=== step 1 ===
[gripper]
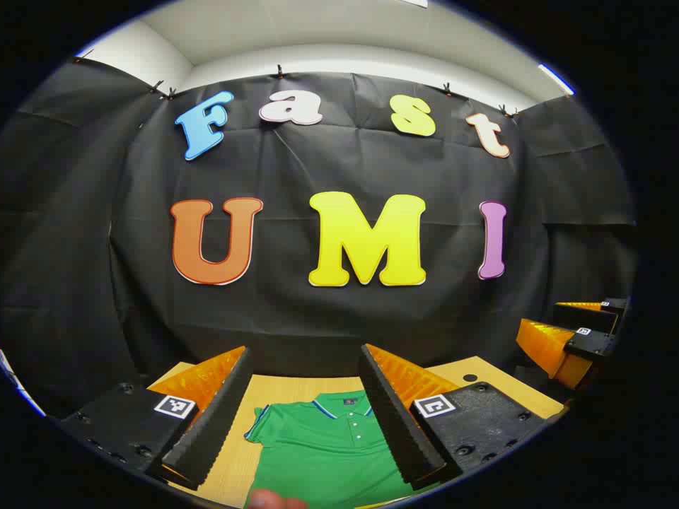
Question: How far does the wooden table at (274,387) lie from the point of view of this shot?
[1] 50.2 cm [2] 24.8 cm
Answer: [1] 50.2 cm

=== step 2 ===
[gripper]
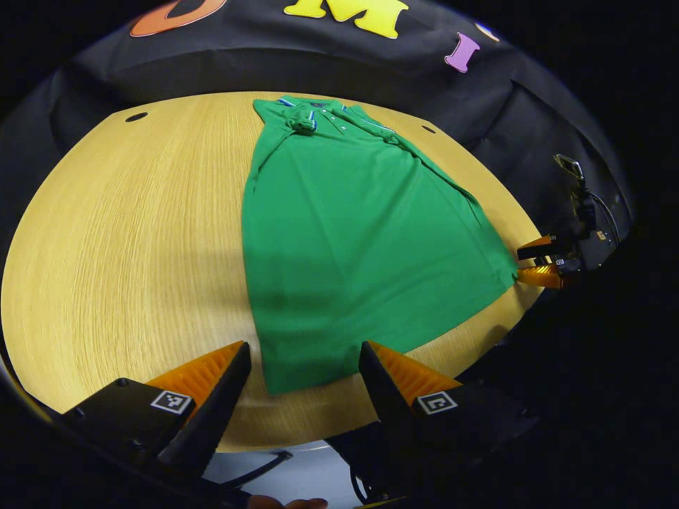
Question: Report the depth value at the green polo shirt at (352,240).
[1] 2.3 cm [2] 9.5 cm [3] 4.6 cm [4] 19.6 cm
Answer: [4] 19.6 cm

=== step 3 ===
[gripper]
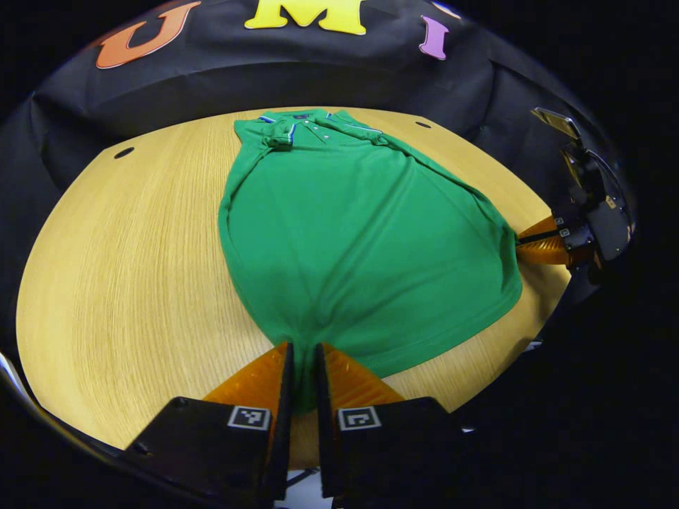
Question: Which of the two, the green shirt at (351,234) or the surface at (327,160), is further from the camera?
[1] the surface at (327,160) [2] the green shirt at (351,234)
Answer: [1] the surface at (327,160)

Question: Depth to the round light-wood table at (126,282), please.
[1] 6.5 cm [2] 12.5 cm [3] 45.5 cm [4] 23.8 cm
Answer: [2] 12.5 cm

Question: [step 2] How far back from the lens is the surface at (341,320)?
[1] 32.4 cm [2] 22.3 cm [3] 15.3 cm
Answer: [3] 15.3 cm

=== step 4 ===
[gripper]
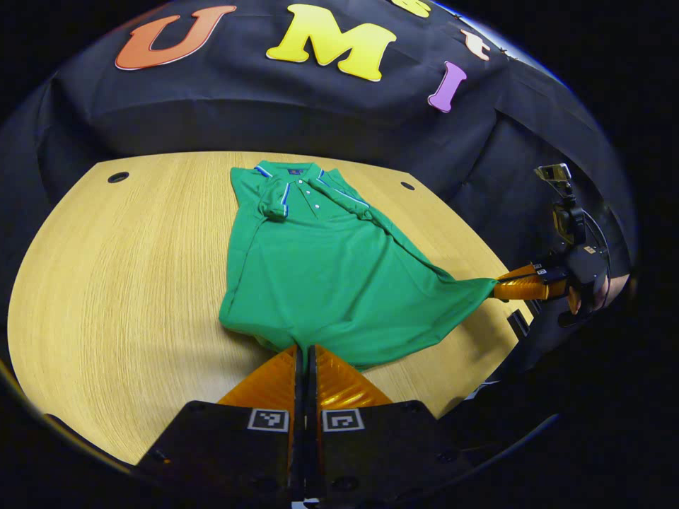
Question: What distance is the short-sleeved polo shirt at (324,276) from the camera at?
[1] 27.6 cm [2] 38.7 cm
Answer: [1] 27.6 cm

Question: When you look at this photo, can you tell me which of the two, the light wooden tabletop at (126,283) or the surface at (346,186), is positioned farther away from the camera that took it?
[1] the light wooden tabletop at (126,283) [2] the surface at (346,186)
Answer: [2] the surface at (346,186)

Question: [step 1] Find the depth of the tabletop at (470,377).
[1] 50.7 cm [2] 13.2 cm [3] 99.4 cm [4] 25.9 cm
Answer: [1] 50.7 cm

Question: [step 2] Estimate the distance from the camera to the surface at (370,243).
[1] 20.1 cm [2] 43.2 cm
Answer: [1] 20.1 cm

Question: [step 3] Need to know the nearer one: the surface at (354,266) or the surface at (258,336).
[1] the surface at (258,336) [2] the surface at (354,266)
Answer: [1] the surface at (258,336)

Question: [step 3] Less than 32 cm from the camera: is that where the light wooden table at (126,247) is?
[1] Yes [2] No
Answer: [1] Yes

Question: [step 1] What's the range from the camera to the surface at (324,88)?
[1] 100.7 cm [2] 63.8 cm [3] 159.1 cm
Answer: [2] 63.8 cm

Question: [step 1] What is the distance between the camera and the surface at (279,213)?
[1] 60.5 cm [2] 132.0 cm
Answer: [1] 60.5 cm

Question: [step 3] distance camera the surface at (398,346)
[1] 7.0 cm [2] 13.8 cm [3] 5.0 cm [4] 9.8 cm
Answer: [2] 13.8 cm

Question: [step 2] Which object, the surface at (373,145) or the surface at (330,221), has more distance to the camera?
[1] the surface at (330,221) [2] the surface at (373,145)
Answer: [2] the surface at (373,145)

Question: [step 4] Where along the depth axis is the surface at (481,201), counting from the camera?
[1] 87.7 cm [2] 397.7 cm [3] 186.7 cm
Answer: [1] 87.7 cm

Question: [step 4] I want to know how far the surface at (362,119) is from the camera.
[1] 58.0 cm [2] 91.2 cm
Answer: [1] 58.0 cm

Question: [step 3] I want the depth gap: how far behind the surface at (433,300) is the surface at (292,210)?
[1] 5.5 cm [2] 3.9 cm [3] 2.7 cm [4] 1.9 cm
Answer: [2] 3.9 cm

